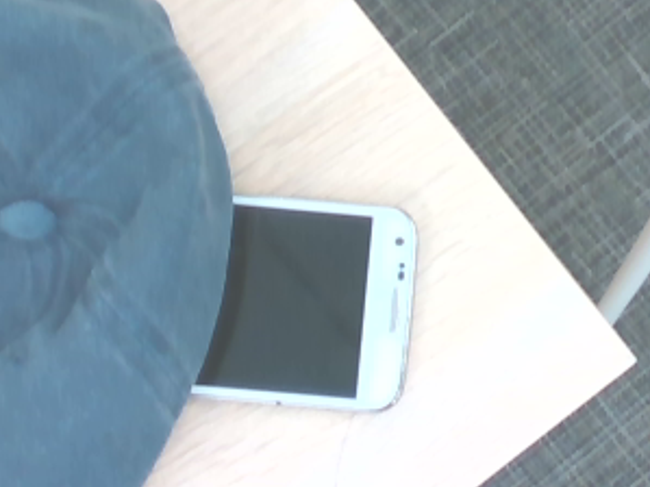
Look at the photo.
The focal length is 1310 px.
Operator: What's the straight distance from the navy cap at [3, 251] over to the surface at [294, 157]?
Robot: Approximately 97 mm
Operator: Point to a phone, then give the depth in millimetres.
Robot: [305, 301], 431 mm
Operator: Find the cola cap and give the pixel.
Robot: No cola cap in view, so I can't say.
